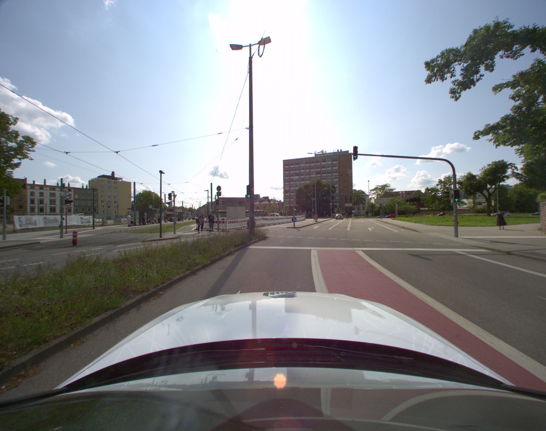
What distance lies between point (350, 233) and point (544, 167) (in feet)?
34.2

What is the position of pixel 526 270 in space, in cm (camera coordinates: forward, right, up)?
(562, 688, -154)

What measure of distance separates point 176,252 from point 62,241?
13.3m

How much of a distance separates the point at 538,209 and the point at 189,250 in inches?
983

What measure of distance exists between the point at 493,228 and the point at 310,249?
63.3 feet

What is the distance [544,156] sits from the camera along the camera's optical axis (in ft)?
36.6

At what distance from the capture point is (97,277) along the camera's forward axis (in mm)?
3163

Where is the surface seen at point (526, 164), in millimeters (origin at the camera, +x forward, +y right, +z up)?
(11229, 13710, 2726)

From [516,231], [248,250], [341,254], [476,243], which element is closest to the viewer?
[341,254]

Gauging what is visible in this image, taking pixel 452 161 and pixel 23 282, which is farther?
pixel 452 161

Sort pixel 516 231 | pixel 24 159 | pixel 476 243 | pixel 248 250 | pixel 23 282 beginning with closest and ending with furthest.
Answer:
pixel 23 282
pixel 248 250
pixel 476 243
pixel 516 231
pixel 24 159

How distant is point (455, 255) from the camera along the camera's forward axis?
777 centimetres

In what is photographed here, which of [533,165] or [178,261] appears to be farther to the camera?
[533,165]

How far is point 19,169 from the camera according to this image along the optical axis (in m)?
34.9

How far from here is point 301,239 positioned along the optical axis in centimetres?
1215

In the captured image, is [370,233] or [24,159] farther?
[24,159]

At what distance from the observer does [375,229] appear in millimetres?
20108

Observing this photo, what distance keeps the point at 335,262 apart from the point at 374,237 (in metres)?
8.47

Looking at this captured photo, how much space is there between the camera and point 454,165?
1366 centimetres

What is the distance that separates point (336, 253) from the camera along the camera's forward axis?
26.1 feet

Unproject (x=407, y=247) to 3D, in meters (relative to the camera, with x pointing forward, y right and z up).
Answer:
(9.50, 6.09, -1.52)

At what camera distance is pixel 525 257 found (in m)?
7.33

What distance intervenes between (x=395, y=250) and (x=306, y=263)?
4.90 meters
